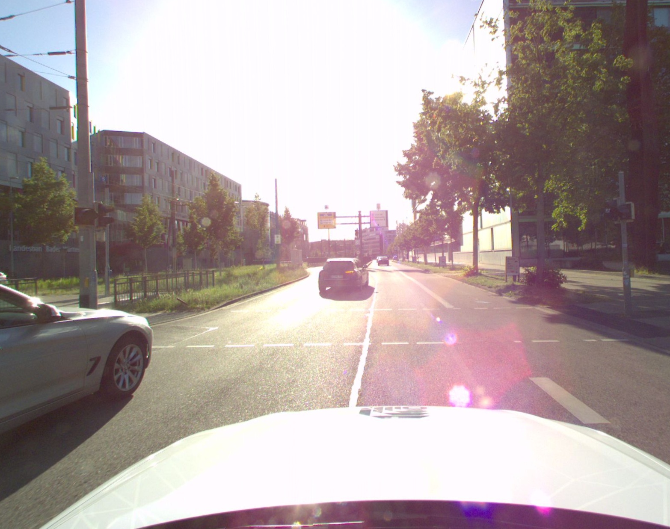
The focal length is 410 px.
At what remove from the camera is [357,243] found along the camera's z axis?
50.4 metres

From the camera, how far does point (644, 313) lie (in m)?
9.30

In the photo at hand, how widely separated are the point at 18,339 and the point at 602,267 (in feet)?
91.4

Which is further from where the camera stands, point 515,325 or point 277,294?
point 277,294

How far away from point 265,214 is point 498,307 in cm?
2803

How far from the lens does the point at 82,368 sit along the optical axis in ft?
14.2

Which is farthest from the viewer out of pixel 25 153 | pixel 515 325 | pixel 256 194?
pixel 25 153

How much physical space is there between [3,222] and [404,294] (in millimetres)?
48486

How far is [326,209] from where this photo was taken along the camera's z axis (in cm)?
5720

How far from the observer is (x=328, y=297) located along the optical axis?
16.1 metres

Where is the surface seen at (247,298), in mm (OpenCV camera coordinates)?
(-3112, 1215, 15967)

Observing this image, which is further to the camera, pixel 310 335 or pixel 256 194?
pixel 256 194

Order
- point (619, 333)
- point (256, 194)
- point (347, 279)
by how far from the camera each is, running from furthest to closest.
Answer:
point (256, 194) > point (347, 279) > point (619, 333)

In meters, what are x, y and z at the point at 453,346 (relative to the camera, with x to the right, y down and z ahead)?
(2.07, 1.40, 7.02)

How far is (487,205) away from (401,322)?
14.0 metres

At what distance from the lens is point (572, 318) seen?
9.50 m

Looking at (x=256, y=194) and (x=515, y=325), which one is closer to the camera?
(x=515, y=325)

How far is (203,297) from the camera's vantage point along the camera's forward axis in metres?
14.0

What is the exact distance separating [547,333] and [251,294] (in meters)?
11.4

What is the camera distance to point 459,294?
15.9 meters

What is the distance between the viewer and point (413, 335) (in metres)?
8.09

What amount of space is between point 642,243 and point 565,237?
14.0m

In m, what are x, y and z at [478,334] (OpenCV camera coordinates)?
(2.91, 1.38, 8.06)
